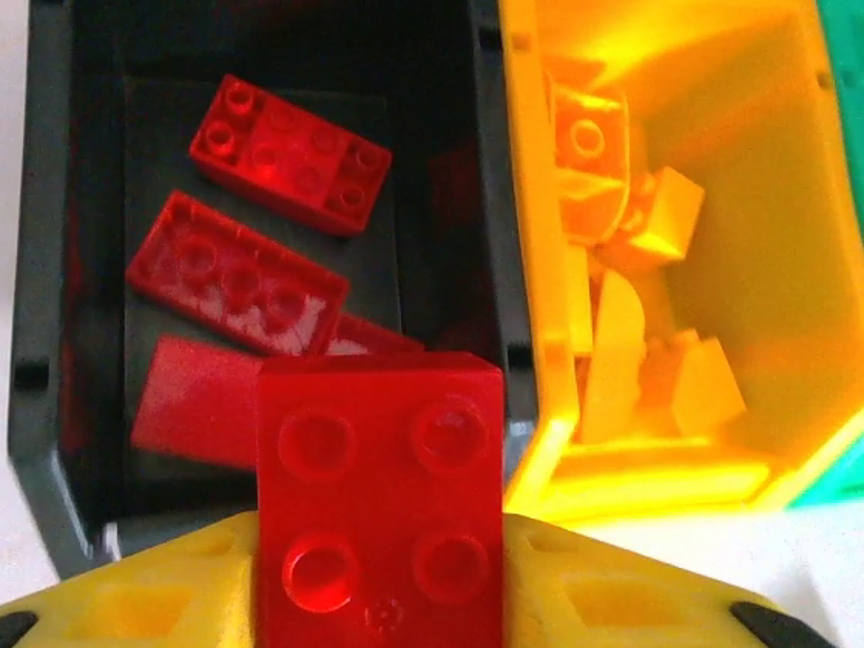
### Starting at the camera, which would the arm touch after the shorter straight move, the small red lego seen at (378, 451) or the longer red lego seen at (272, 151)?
the small red lego

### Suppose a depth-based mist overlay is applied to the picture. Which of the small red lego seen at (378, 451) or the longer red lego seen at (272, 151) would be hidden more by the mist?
the longer red lego

